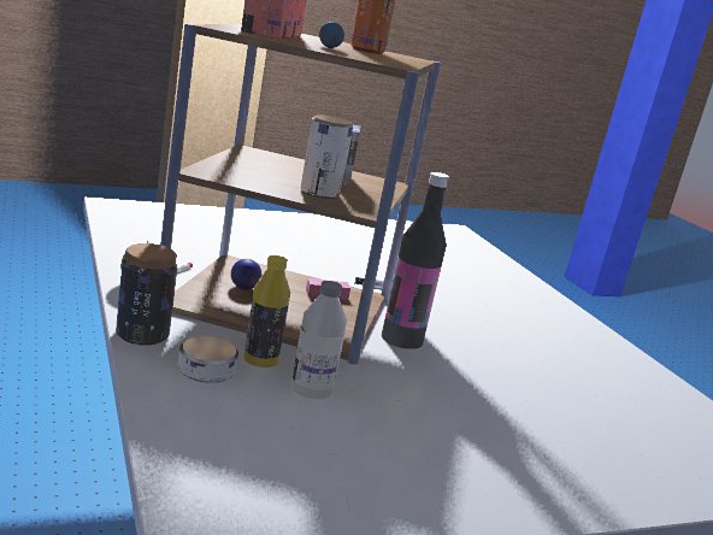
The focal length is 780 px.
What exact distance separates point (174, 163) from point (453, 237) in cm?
99.6

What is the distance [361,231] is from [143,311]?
868mm

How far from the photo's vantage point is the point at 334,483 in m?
0.946

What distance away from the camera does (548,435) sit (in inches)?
45.54

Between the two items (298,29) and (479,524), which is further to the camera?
(298,29)

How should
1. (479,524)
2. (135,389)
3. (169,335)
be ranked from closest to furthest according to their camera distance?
(479,524) < (135,389) < (169,335)

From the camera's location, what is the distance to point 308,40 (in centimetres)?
129.7

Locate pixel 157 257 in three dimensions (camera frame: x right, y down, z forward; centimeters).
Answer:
(-29.3, -1.5, 114.8)

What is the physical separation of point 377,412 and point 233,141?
1.888 m

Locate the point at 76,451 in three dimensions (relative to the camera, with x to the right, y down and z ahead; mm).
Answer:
(-723, 474, 2018)

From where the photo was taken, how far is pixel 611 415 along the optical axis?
125.8cm

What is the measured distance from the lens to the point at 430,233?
1.287 m

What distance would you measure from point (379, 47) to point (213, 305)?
1.686 ft

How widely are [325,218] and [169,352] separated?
0.879 m

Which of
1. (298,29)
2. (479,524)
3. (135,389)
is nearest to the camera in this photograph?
(479,524)

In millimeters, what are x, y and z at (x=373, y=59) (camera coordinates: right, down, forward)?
(26, -314, 1180)

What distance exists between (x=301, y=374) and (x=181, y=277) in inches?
17.17

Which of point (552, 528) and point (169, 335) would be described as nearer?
point (552, 528)

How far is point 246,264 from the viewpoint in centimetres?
139.9

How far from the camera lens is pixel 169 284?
1.162 metres

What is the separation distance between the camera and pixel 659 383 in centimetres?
141.2

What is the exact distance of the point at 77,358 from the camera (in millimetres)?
2457
